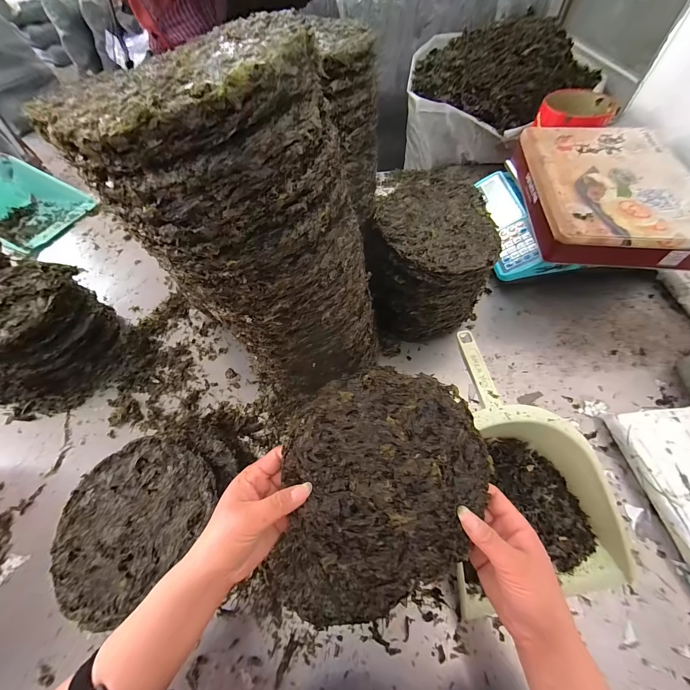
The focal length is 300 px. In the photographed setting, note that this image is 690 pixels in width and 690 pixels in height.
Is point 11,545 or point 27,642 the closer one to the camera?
point 27,642

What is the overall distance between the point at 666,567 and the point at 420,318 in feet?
1.55

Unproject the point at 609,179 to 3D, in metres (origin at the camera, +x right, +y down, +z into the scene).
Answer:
(0.523, -0.327, 0.585)

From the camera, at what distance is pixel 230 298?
27.5 cm

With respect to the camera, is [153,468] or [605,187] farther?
[605,187]

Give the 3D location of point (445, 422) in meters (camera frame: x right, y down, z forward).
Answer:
(0.100, 0.077, 0.294)

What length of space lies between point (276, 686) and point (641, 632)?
1.439 feet

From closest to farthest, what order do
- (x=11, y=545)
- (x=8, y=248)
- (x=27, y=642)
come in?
(x=27, y=642) → (x=11, y=545) → (x=8, y=248)

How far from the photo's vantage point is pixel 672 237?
484mm

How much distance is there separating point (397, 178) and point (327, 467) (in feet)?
3.09

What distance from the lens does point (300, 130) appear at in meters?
0.21

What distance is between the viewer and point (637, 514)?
422mm

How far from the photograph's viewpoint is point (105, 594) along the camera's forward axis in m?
0.34

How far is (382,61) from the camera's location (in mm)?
1268

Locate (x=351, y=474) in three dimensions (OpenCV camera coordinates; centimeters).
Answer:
(0.6, 12.2, 27.8)

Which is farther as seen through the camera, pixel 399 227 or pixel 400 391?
pixel 399 227

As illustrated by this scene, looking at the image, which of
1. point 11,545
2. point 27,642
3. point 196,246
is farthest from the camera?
point 11,545

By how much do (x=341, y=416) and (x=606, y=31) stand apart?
161.9 centimetres

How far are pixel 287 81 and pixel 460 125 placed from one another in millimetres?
970

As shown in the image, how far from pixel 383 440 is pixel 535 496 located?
284mm

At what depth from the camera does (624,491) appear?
443mm

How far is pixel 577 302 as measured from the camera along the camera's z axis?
0.65 meters

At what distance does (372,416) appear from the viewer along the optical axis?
11.31 inches
